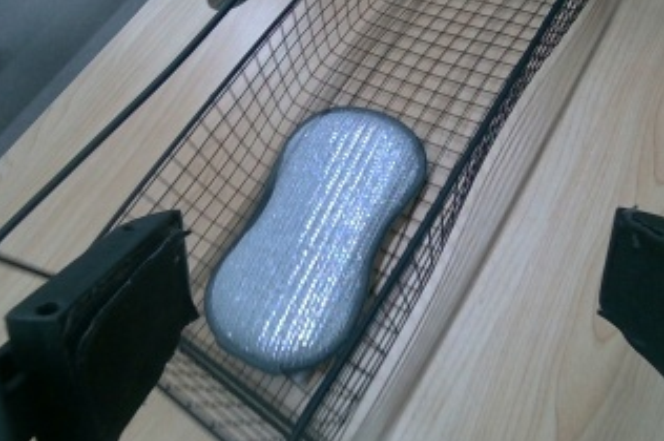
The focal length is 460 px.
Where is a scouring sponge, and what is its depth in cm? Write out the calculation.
Location: (320, 238)
Opposite edges: (251, 364), (377, 112)
Apparent span = √((377 − 251)² + (364 − 112)²) = 282 px
Actual span ≈ 17.0 cm
Distance from the camera = focal length × actual span / apparent span = 460 × 17.0 / 282 = 27.7 cm
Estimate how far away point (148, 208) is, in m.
0.334
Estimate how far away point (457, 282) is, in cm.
25.7
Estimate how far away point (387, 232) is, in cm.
26.9
